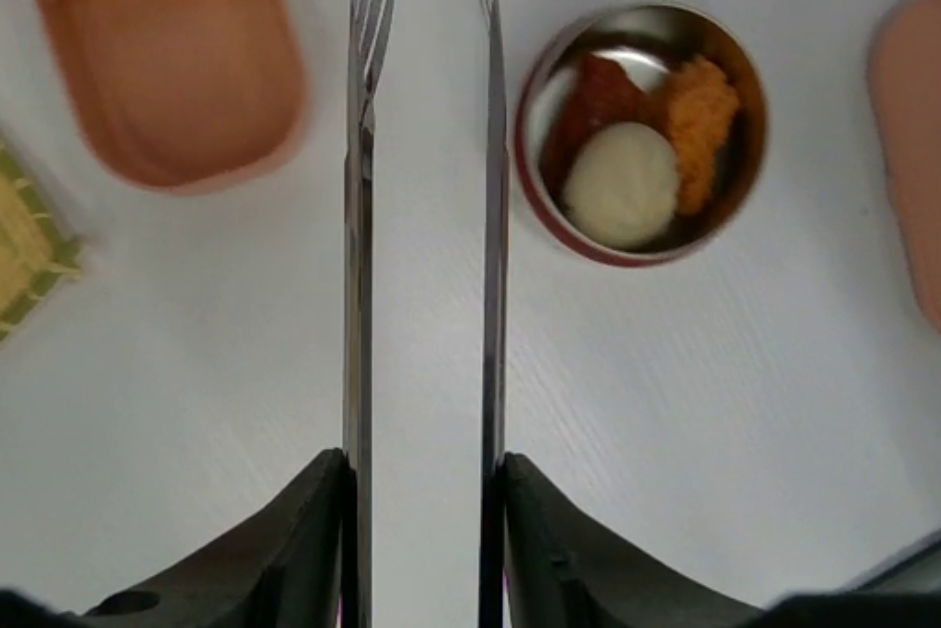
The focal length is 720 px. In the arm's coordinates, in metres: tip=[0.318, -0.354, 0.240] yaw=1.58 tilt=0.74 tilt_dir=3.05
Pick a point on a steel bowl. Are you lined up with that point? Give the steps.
Steel bowl: pixel (652, 37)
Spot straight below the gripper: (393, 358)
Gap right in the picture: about 0.118 m
Gap up in the picture: about 0.153 m
Picture right, in the arm's axes = (cos(yaw), sin(yaw)) = (cos(1.58), sin(1.58)) = (-0.009, 1.000)
Picture up, in the arm's axes = (-sin(yaw), cos(yaw)) = (-1.000, -0.009)
Move = gap right * picture right + gap up * picture up = 0.118 * (-0.009, 1.000) + 0.153 * (-1.000, -0.009) = (-0.154, 0.117) m
Target = tip + move = (0.318, -0.354) + (-0.154, 0.117) = (0.164, -0.237) m
Length of the move = sqrt((-0.154)^2 + 0.117^2) = 0.193 m
Lined up (within 0.02 m)? 0.193 >= 0.02, so no
